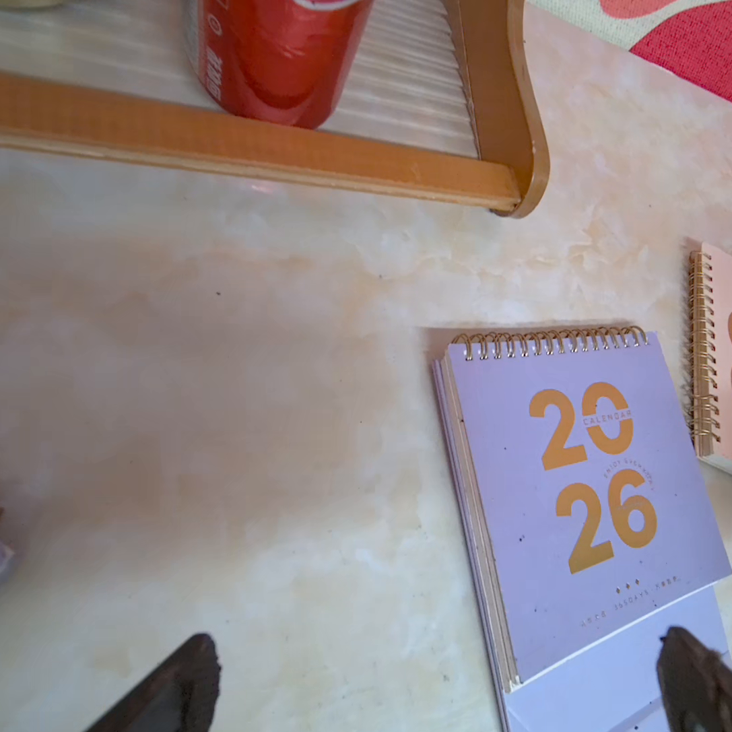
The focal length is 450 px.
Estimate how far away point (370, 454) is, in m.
0.19
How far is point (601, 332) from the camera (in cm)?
26.7
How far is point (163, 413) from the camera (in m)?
0.16
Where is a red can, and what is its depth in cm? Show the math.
Pixel: (271, 52)
Edge pixels: (194, 64), (350, 64)
Size in pixels = 350 − 194 = 156 px
Real size ≈ 5.9 cm
Distance = focal length × real size / size in pixels = 450 × 5.9 / 156 = 17.0 cm
